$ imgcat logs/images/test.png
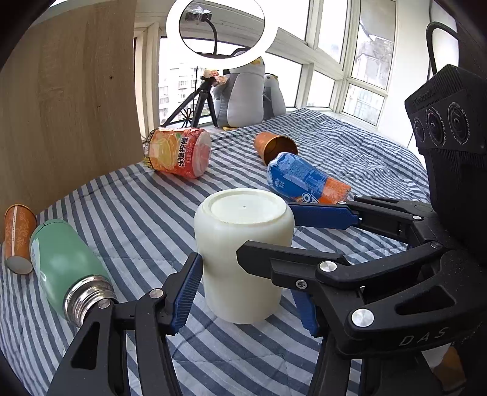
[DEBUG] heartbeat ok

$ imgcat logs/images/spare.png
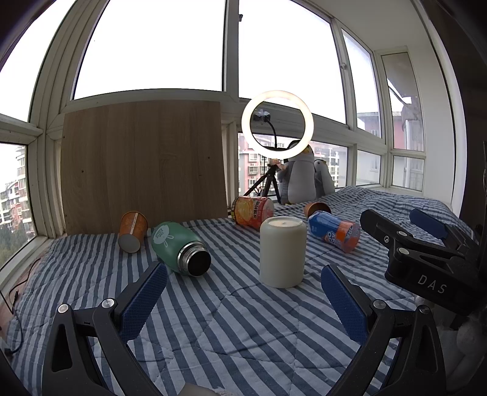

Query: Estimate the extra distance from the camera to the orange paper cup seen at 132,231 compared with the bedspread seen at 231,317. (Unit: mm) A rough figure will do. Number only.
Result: 142
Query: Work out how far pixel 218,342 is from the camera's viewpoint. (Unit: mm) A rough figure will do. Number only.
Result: 166
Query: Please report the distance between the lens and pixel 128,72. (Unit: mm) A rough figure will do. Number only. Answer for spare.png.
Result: 447
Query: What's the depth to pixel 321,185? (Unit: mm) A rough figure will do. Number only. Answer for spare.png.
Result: 870
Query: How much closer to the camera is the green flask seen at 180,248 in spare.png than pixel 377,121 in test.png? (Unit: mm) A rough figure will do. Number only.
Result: 996
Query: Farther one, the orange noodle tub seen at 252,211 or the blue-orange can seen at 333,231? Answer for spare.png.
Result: orange noodle tub
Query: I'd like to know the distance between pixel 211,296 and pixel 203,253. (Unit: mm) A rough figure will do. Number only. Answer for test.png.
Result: 44
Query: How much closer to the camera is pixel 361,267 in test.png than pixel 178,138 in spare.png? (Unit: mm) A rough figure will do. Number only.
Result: 472
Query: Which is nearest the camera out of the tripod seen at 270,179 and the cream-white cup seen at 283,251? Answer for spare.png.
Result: cream-white cup
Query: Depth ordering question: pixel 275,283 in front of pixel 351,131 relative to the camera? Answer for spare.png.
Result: yes
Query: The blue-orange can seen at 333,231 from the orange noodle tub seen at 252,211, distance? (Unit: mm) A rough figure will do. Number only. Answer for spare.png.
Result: 210
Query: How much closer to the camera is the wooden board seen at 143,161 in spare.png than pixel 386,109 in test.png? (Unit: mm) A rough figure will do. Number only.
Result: 629
